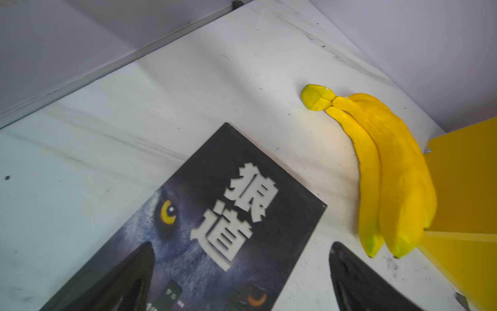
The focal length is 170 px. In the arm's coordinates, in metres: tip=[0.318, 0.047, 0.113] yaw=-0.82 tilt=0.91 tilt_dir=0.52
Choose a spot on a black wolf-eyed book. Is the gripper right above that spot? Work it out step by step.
Black wolf-eyed book: at (214, 215)
Where the gripper would land: (221, 244)
Gap right in the picture: about -0.008 m
Gap up in the picture: about 0.024 m
Picture right, in the arm's axes = (cos(yaw), sin(yaw)) = (cos(-0.82), sin(-0.82)) = (0.682, -0.731)
Picture up, in the arm's axes = (-sin(yaw), cos(yaw)) = (0.731, 0.682)
Move = gap right * picture right + gap up * picture up = -0.008 * (0.682, -0.731) + 0.024 * (0.731, 0.682) = (0.012, 0.022) m
Target = tip + move = (0.318, 0.047) + (0.012, 0.022) = (0.330, 0.069) m
Length of the move = sqrt(0.012^2 + 0.022^2) = 0.025 m
Lined up (within 0.02 m)? 0.025 >= 0.02, so no
